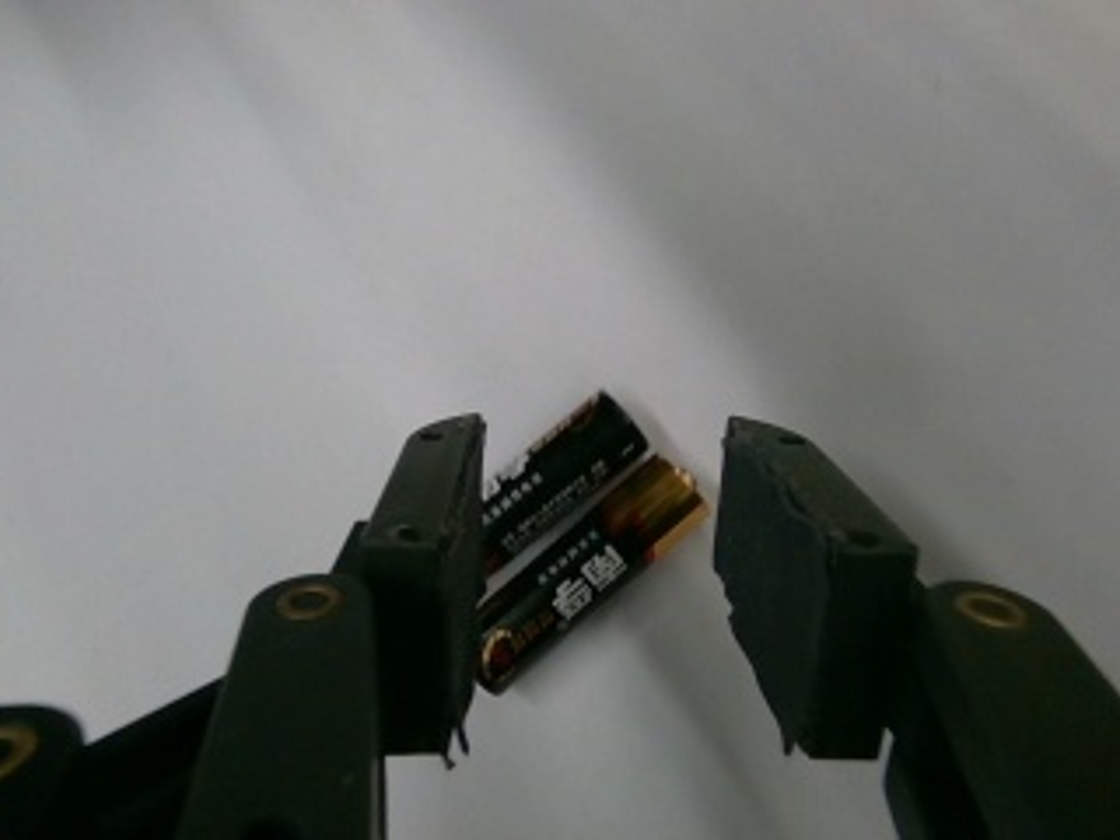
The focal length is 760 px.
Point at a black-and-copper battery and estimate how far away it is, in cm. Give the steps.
Position in the image: (649, 512)
Edges: (554, 545), (603, 600)
Size in pixels = sqrt((603 - 554)^2 + (600 - 545)^2) = 74 px
Real size: about 1.2 cm
Distance = focal length * real size / size in pixels = 760 * 1.2 / 74 = 12.3 cm
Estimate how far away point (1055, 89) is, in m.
0.145
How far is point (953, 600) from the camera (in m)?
0.068
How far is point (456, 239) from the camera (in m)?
0.163
